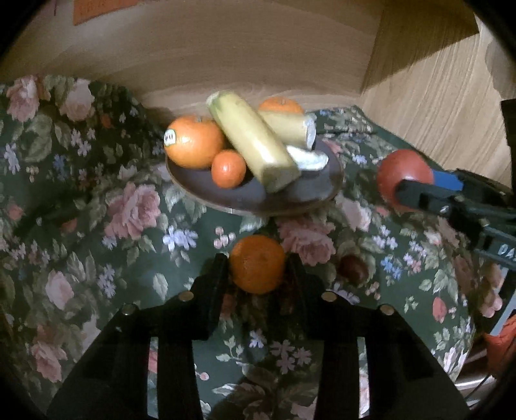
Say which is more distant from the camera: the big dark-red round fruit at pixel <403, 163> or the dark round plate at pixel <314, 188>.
dark round plate
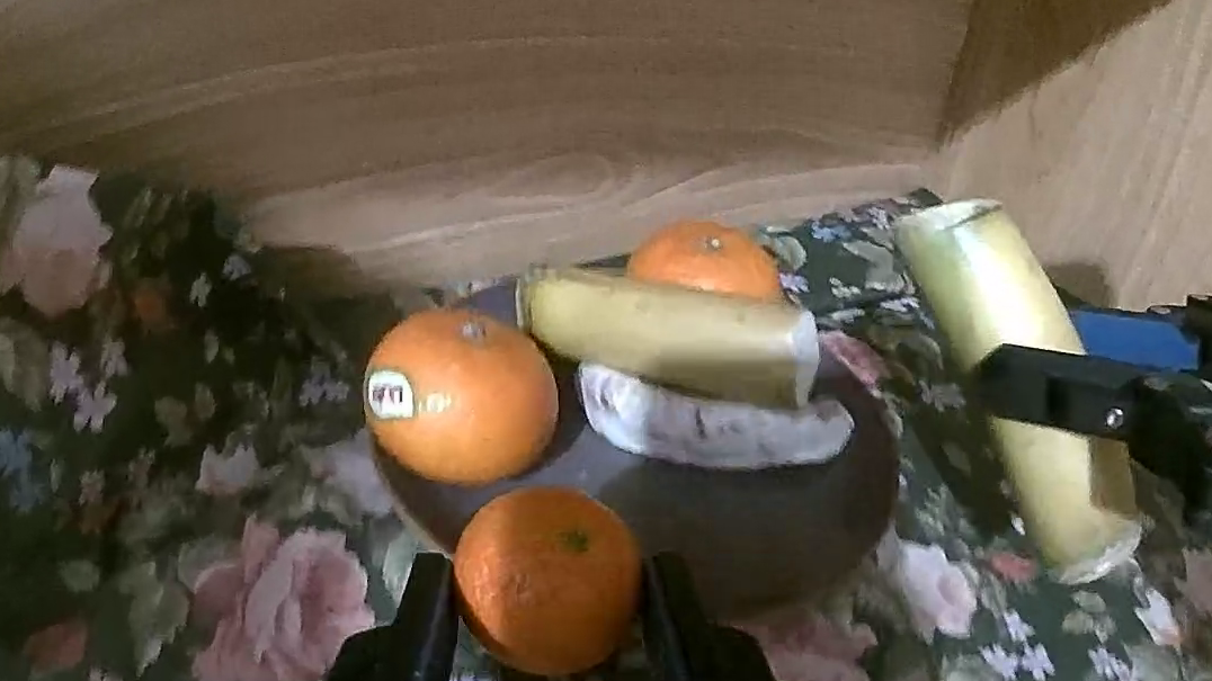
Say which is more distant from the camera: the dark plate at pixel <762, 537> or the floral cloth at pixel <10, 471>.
dark plate
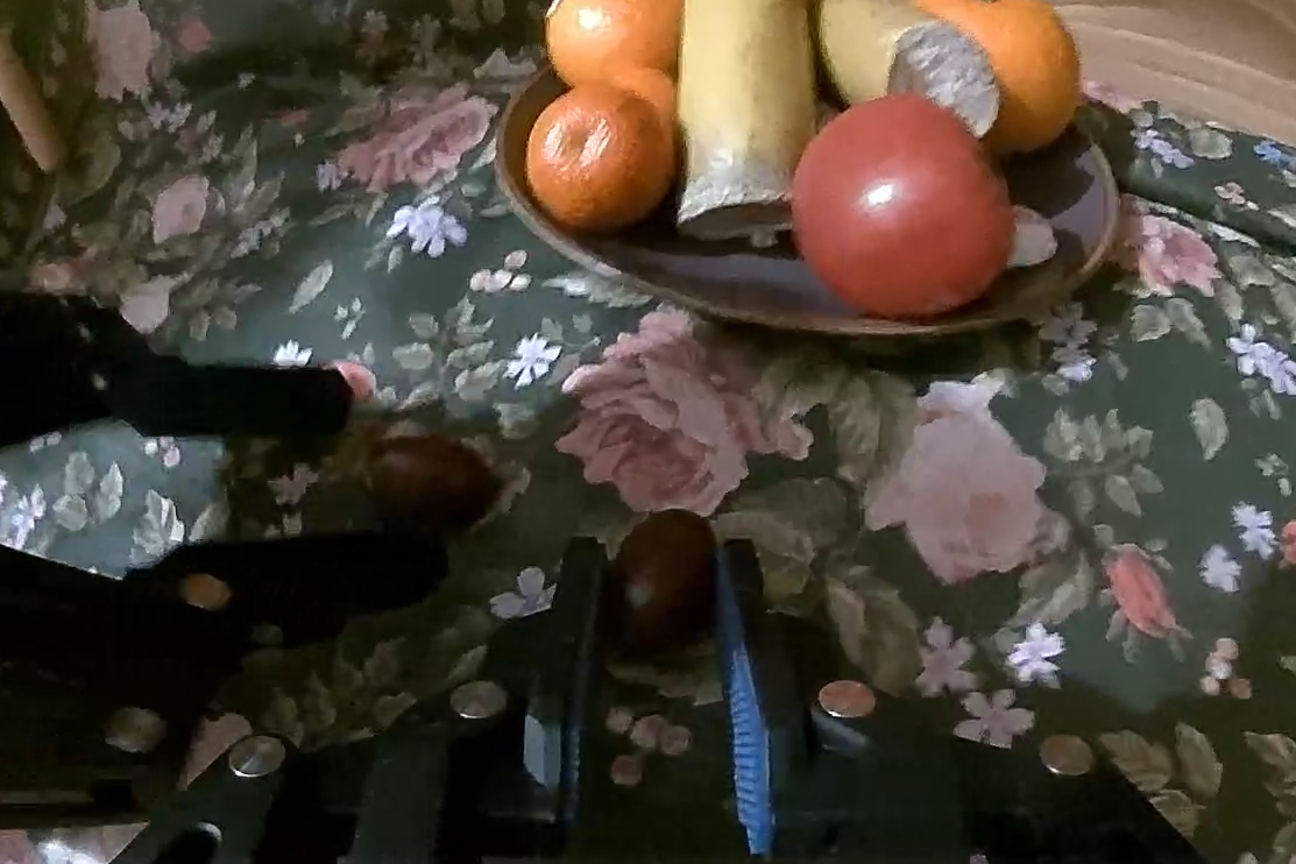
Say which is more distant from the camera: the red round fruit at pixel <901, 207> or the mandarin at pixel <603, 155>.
mandarin
